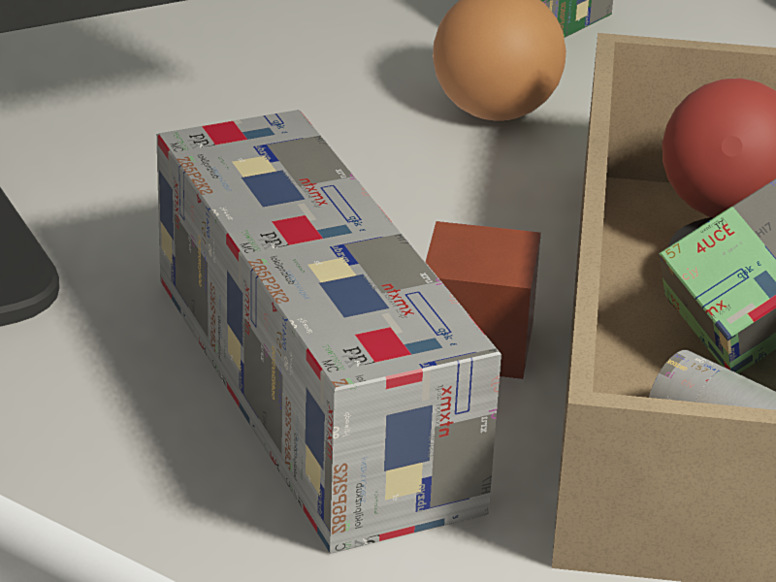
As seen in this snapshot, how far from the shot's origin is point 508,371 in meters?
0.887

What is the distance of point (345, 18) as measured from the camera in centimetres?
117.3

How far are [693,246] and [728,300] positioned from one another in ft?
0.094

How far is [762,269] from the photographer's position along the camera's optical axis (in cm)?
86.5

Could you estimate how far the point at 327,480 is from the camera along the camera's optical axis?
30.49 inches

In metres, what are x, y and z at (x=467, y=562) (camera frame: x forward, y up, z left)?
(0.788, -0.100, -0.029)

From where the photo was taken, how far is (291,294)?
2.618ft

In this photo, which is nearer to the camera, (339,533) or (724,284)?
(339,533)

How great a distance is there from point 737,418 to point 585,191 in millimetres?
160

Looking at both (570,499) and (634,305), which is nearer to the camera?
(570,499)

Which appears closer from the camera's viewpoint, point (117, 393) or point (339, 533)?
point (339, 533)

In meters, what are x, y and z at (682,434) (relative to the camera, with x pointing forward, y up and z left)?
(0.747, -0.050, -0.103)

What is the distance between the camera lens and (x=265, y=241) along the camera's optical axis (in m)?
0.829

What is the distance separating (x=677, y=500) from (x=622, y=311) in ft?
0.585

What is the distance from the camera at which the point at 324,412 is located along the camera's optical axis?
763 mm

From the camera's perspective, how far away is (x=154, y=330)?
90.9 centimetres

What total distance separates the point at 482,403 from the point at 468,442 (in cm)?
1.8

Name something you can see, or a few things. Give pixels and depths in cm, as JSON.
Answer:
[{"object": "ball", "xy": [499, 56], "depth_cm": 103.5}]
